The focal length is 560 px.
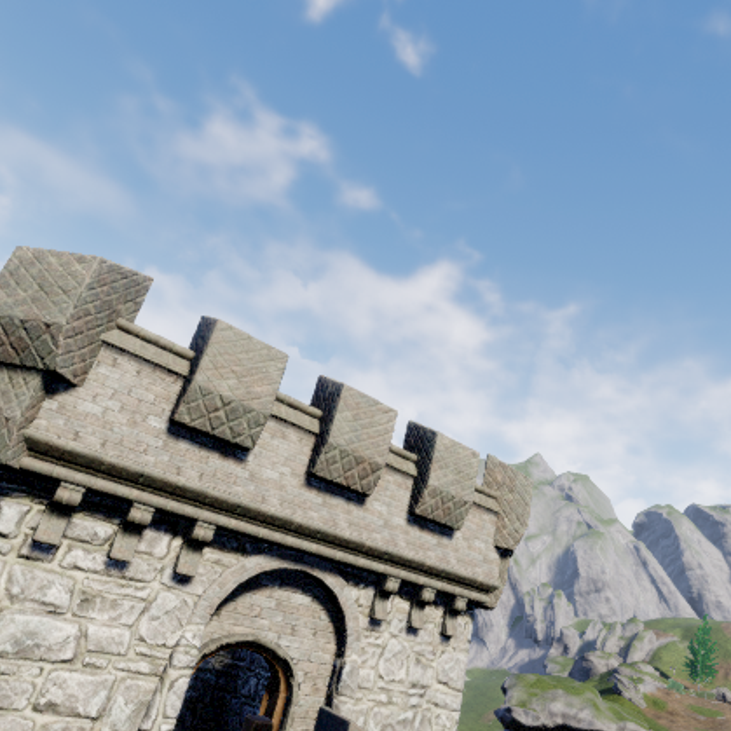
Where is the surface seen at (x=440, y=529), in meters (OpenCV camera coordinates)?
(1.69, 3.68, 11.94)

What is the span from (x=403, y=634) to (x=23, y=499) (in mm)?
7307

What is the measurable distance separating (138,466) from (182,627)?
2705 mm

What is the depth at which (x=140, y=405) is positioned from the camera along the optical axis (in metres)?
9.18

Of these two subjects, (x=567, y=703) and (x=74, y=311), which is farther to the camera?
(x=567, y=703)

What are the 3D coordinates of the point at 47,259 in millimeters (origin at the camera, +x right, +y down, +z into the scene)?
(-4541, -1471, 8973)

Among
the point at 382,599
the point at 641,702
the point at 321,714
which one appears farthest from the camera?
the point at 641,702

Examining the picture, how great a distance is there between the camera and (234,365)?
380 inches

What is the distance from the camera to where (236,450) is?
9841 millimetres

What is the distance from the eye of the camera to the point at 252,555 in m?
9.99

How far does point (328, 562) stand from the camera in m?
10.8

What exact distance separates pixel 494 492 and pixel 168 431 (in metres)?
7.67

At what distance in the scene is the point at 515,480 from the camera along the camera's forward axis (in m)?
13.4

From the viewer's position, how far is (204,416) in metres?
9.33

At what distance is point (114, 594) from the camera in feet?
28.6

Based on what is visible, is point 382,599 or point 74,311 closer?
point 74,311

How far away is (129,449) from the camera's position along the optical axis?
893 centimetres

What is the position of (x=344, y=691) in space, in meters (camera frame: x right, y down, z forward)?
(-0.36, 6.13, 10.10)

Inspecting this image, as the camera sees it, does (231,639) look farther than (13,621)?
Yes

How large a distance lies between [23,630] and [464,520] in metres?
8.18

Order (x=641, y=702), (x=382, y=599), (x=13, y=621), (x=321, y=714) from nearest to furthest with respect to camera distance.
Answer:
(x=13, y=621) → (x=321, y=714) → (x=382, y=599) → (x=641, y=702)

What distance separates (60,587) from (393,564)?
5.70 metres

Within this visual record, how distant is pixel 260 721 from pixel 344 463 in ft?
24.8
